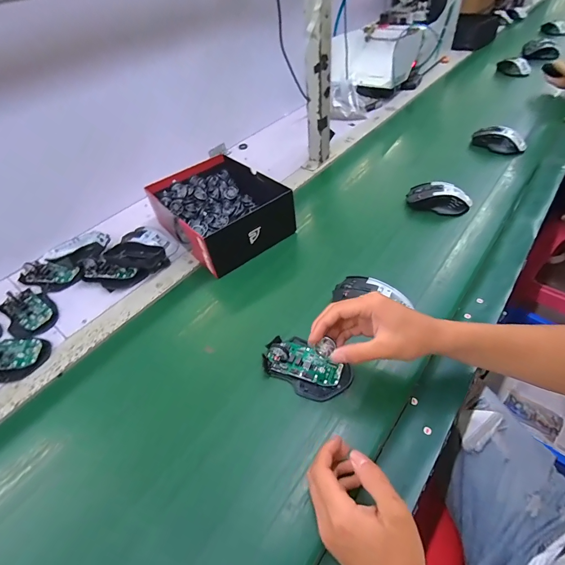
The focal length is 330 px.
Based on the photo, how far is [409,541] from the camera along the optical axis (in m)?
0.26

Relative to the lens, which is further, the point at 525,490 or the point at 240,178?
the point at 240,178

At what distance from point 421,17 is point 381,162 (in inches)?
25.88

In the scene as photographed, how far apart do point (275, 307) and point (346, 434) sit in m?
0.30

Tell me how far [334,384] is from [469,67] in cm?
130.3

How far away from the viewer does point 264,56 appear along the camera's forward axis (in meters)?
0.87

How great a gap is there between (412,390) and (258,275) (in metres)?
0.35

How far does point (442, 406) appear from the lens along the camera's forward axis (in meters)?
0.41

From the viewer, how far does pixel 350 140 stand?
896 mm

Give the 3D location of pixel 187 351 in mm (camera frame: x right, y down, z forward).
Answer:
(-150, 109, 528)

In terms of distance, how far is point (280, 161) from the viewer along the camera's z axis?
877mm

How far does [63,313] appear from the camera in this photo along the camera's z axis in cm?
55.8

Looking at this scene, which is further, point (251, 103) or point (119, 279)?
point (251, 103)

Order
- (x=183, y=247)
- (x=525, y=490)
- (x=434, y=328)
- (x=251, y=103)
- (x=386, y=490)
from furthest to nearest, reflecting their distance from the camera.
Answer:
(x=251, y=103) → (x=183, y=247) → (x=525, y=490) → (x=434, y=328) → (x=386, y=490)

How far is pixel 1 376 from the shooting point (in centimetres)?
47.9

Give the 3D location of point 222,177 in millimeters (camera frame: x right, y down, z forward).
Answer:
(-131, -227, 720)

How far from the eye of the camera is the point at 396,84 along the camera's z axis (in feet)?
3.35

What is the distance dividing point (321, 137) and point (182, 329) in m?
0.53

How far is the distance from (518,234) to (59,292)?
81.1 cm

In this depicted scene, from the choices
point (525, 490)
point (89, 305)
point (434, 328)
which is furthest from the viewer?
point (89, 305)

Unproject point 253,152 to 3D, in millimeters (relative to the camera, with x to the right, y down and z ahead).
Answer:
(-79, -356, 909)

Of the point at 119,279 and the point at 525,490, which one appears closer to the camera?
the point at 525,490

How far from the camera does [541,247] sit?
3.696 ft
